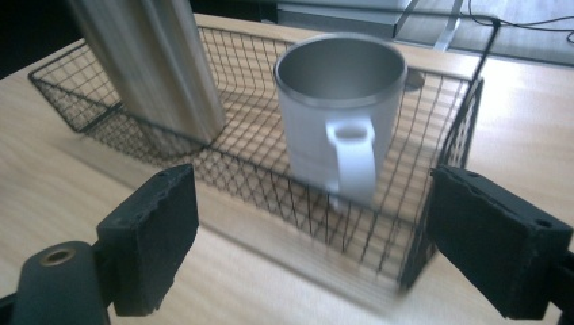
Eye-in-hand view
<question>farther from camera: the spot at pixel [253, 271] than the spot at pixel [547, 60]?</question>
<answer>nope</answer>
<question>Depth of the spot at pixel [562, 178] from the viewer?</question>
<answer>24.0 centimeters</answer>
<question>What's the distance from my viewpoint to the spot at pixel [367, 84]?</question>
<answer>23.0 centimeters</answer>
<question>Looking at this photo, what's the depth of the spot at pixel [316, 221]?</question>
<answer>23.5 centimeters</answer>
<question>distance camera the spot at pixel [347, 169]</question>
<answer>17.1 centimeters</answer>
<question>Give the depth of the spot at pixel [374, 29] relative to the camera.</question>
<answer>169.6 centimeters</answer>
